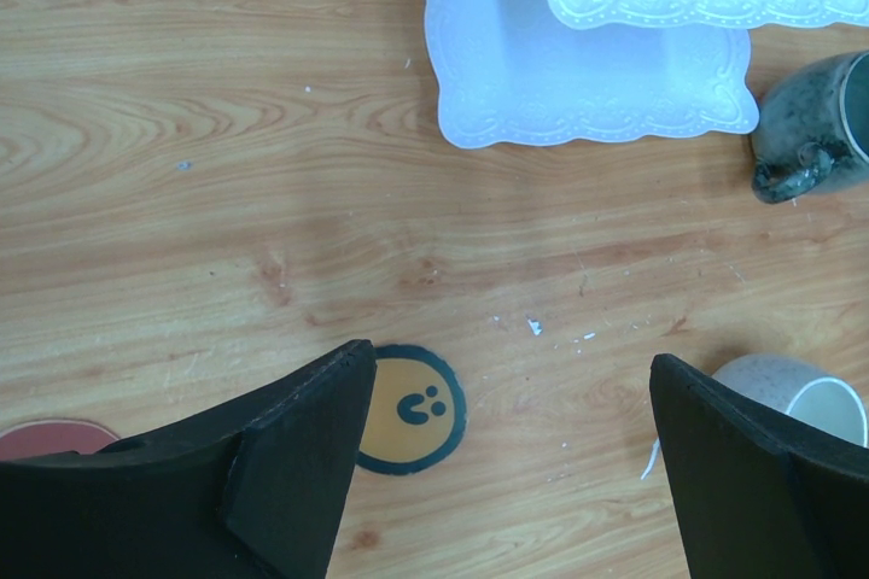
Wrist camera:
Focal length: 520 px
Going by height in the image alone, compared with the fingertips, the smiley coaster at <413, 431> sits lower.
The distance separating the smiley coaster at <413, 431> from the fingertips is 20.6 cm.
